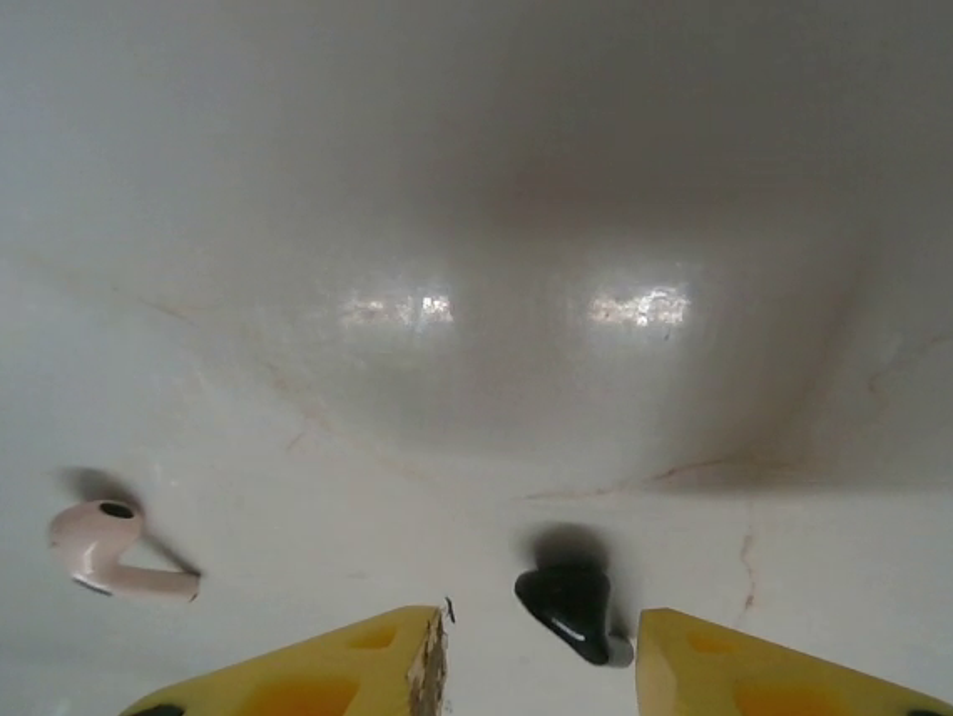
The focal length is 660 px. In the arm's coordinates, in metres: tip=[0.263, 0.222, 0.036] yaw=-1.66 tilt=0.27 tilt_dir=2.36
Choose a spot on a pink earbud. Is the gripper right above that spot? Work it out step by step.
Pink earbud: at (94, 534)
Spot straight below the gripper: (564, 519)
Offset right in the picture ≈ -0.091 m
Offset up in the picture ≈ -0.014 m
Picture right, in the arm's axes = (cos(yaw), sin(yaw)) = (cos(-1.66), sin(-1.66)) = (-0.089, -0.996)
Picture up, in the arm's axes = (-sin(yaw), cos(yaw)) = (0.996, -0.089)
Move = offset right · picture right + offset up · picture up = -0.091 · (-0.089, -0.996) + (-0.014) · (0.996, -0.089) = (-0.006, 0.092) m
Goal = tip + move = (0.263, 0.222) + (-0.006, 0.092) = (0.257, 0.314) m
Length of the move = √((-0.006)² + 0.092²) = 0.092 m
Lined up (within 0.02 m)? 0.092 ≥ 0.02, so no
